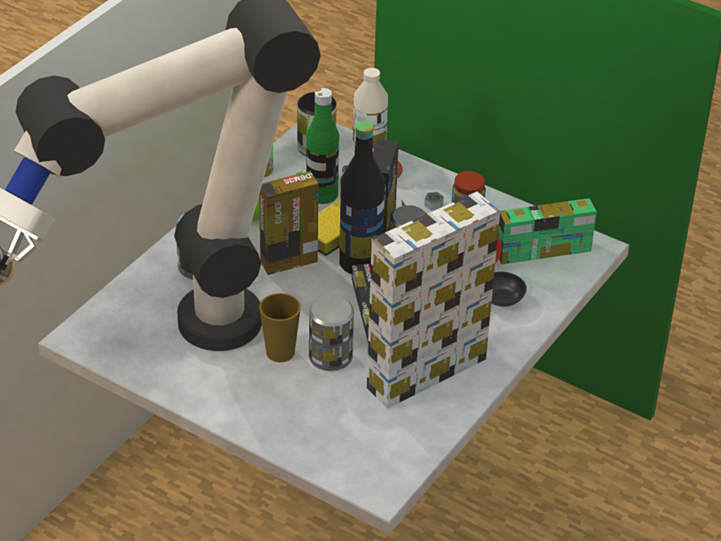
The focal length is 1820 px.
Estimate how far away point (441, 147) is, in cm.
381.6
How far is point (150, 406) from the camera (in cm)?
300.2
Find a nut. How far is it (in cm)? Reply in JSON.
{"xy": [434, 201], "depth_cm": 337.4}
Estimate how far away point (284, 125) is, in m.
4.686
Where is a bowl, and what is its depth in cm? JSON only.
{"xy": [508, 289], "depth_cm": 321.2}
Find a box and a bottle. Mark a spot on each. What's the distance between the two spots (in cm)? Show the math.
Box: pixel (431, 298), depth: about 288.9 cm
Bottle: pixel (323, 148), depth: about 330.2 cm
Offset across the image: about 32.0 cm
Depth offset = 330.2 - 288.9 = 41.3 cm
Total distance = sqrt(offset across the image^2 + depth offset^2) = sqrt(32.0^2 + 41.3^2) = 52.2 cm
